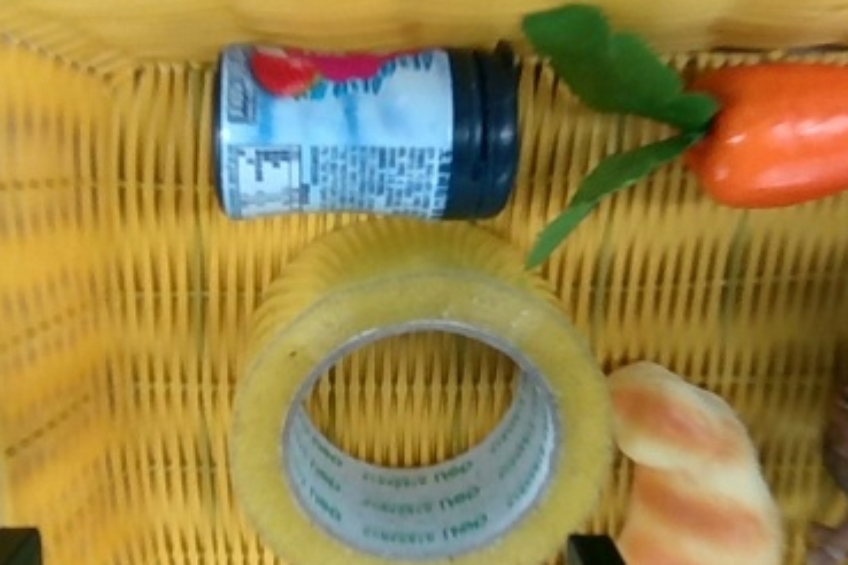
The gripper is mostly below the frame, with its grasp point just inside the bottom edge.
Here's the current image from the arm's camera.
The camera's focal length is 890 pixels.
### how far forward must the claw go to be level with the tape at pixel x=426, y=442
The remaining forward travel before the fingers are even with the tape at pixel x=426, y=442 is 5.9 inches.

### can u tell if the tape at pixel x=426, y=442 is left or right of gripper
The side of the gripper that the tape at pixel x=426, y=442 is on is the right.

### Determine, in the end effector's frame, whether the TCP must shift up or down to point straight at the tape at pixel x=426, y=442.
In the gripper's own frame, pointing straight at the tape at pixel x=426, y=442 requires the gripper to move down.

